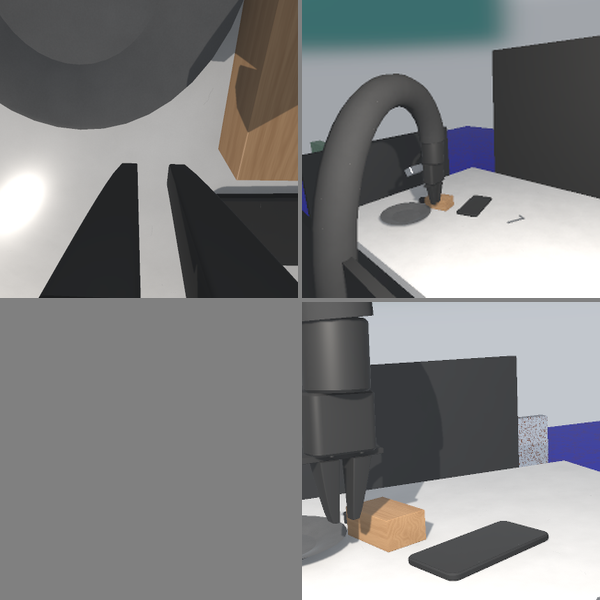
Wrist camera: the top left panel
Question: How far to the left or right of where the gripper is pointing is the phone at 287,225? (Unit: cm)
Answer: Approximately 10.8 cm right.

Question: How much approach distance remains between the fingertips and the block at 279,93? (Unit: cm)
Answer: Approx. 0.8 cm.

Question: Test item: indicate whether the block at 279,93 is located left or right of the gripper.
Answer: I'm going with right.

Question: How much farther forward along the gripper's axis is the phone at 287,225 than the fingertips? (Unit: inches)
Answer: Looks like 1.4 in.

